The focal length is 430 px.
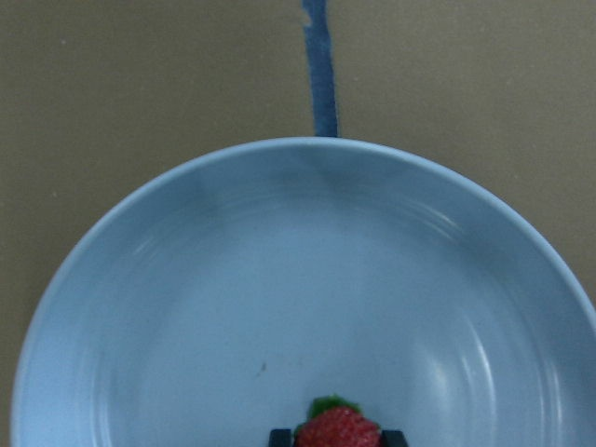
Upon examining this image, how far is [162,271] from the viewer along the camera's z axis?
0.155 metres

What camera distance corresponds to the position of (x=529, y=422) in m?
0.151

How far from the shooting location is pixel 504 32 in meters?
0.157

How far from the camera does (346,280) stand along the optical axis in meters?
0.157

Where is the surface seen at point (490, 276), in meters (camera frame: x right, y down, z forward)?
(0.066, 0.019, 0.149)

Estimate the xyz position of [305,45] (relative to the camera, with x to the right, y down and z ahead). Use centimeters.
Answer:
(0.3, -6.6, 16.0)

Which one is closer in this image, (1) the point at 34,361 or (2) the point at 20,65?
(1) the point at 34,361

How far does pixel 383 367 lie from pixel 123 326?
95mm

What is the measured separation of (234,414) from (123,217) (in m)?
0.083

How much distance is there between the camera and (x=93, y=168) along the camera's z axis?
6.51 inches

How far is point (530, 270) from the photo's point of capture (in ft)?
0.460

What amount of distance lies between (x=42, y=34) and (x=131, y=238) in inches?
3.59

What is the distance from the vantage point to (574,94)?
0.156 metres

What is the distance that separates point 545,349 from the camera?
0.479 feet

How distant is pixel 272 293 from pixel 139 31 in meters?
0.111

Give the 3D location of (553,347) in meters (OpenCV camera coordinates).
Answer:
(0.085, 0.042, 0.144)

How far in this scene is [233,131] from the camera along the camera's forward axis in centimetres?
16.2

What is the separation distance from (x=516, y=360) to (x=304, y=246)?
3.34 inches

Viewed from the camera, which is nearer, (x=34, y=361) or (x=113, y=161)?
(x=34, y=361)

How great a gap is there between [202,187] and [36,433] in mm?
101
